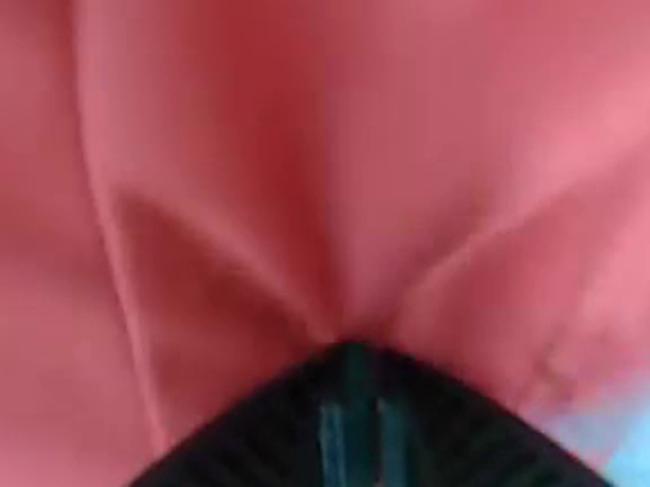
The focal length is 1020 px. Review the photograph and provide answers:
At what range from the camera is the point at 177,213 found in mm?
115

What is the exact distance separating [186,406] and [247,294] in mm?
20

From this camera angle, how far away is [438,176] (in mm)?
114

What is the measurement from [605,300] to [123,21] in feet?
0.218

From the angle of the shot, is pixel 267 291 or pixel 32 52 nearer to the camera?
pixel 32 52

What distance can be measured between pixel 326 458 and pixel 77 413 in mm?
34

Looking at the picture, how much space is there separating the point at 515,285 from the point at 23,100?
0.196ft

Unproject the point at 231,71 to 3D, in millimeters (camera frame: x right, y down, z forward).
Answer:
(-10, -18, 105)

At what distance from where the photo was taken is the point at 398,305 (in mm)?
126

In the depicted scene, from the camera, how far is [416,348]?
0.426ft

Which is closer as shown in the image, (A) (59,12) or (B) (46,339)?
(A) (59,12)

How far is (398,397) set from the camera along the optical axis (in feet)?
0.397

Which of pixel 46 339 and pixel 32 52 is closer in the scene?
pixel 32 52

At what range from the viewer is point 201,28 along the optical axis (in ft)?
0.335

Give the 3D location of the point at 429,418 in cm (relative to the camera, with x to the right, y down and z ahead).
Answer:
(1.2, 2.0, 11.7)

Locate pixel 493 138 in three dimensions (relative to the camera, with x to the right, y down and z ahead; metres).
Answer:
(0.018, -0.012, 0.111)

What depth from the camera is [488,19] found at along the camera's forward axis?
10.2 cm

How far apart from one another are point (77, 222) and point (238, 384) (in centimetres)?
3.1

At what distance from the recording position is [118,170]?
0.365ft

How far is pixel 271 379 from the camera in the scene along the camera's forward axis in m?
0.123
